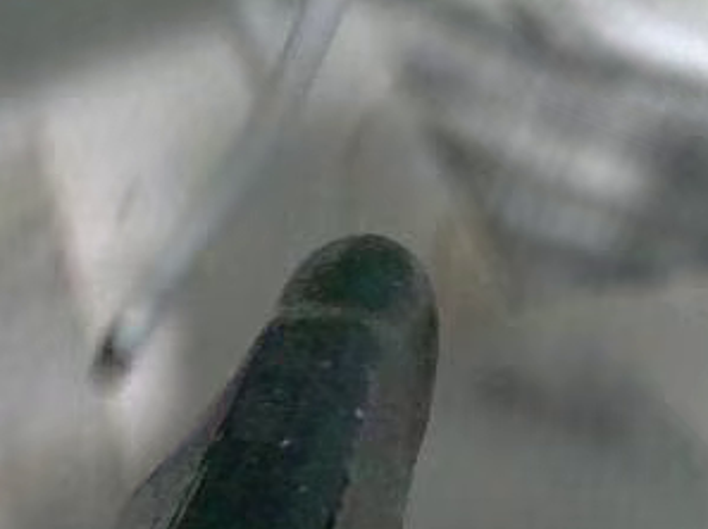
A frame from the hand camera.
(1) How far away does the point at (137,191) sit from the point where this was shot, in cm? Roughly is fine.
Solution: 83 cm
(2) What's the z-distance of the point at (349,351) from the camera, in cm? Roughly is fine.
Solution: 7 cm
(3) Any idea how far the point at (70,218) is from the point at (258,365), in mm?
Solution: 792 mm
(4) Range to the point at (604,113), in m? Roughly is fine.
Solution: 0.78 m
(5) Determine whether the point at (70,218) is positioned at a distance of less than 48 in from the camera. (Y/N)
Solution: Y
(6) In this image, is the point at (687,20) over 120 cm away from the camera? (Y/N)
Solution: N
